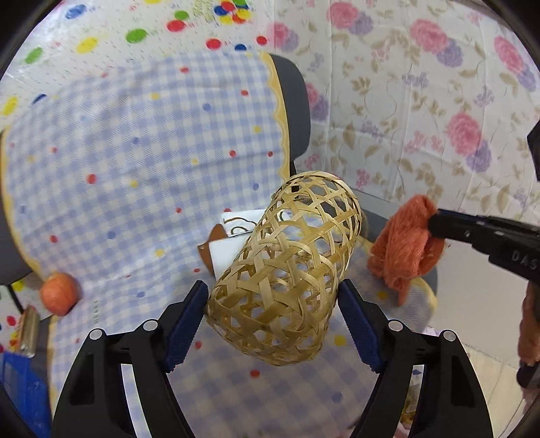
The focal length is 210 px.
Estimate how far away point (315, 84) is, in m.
0.526
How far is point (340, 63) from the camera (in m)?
0.437
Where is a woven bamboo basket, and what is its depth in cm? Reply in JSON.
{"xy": [287, 273], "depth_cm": 9.3}
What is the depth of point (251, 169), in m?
0.396
